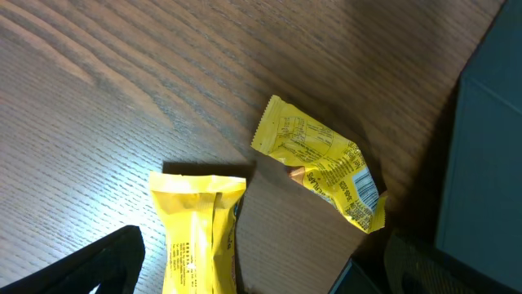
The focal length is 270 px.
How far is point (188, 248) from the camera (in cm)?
17.1
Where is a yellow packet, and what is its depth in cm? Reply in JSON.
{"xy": [294, 139], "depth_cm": 16.2}
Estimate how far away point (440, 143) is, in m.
0.207
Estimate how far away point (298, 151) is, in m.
0.164
